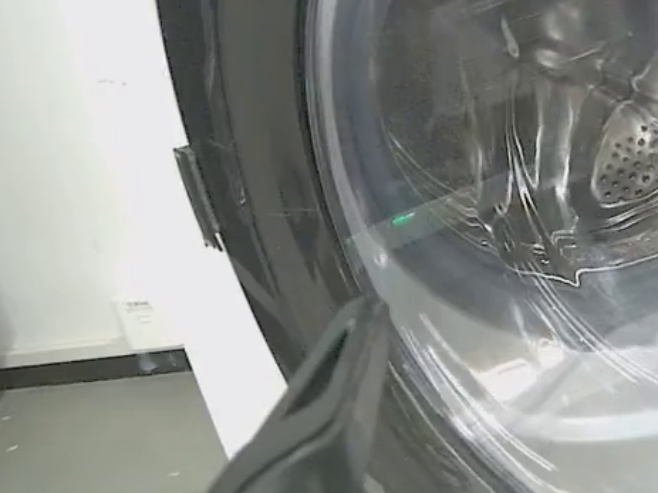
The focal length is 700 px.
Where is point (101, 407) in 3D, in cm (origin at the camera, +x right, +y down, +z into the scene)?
(-33.6, 25.0, 119.0)

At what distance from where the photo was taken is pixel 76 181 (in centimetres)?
114.2

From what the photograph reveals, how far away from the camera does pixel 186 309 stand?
51.4 cm

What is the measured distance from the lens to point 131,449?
106.0cm

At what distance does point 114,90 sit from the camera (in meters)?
0.466

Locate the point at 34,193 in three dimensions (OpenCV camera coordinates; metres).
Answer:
(-0.402, -0.070, 1.166)

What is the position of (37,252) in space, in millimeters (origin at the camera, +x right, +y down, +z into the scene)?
(-415, 14, 1205)

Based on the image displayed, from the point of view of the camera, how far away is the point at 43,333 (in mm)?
1263

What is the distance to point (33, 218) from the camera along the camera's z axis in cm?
118.2

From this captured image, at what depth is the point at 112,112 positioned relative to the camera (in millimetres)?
469

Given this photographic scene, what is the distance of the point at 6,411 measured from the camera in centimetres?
126.0

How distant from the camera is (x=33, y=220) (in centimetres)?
118.4
